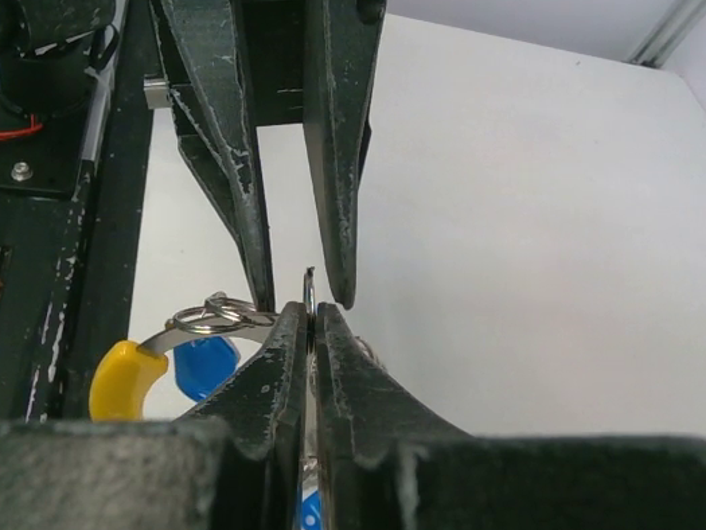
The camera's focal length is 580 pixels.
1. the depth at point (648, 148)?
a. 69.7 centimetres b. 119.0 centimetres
a. 69.7 centimetres
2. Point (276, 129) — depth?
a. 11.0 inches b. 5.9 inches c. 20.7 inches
c. 20.7 inches
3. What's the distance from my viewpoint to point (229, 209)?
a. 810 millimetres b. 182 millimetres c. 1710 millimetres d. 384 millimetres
b. 182 millimetres
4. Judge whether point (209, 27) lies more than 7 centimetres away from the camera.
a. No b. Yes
b. Yes
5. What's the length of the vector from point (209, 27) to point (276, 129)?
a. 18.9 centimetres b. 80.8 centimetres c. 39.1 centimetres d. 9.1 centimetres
c. 39.1 centimetres
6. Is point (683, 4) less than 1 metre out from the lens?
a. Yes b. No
a. Yes
